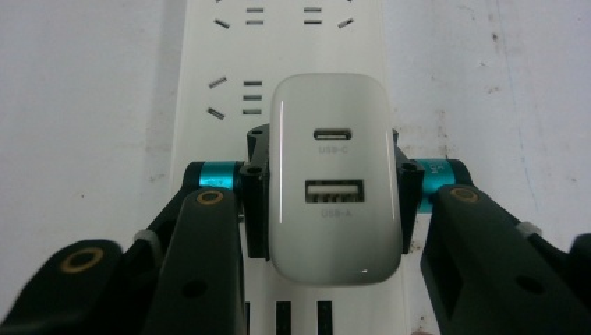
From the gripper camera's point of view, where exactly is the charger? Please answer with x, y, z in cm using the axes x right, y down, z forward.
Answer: [1.0, 1.7, 7.7]
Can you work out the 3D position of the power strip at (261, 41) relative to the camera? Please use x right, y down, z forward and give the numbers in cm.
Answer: [-1.4, -5.4, 12.9]
